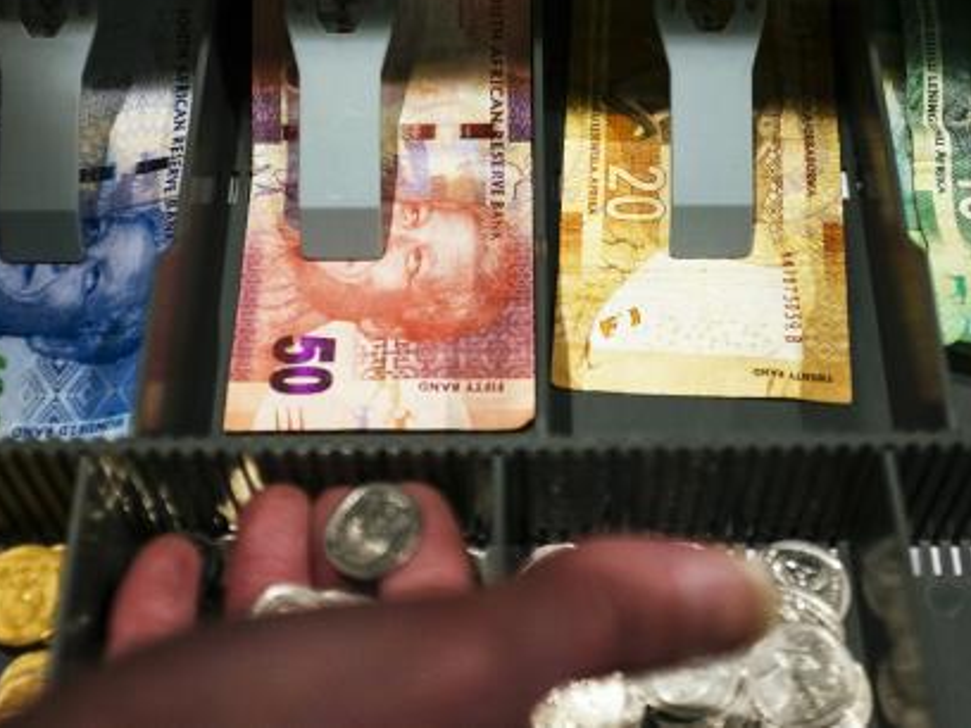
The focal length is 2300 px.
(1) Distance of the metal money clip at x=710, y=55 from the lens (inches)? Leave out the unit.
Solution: 21.9
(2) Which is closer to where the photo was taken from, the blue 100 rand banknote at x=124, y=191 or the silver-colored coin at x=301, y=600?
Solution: silver-colored coin
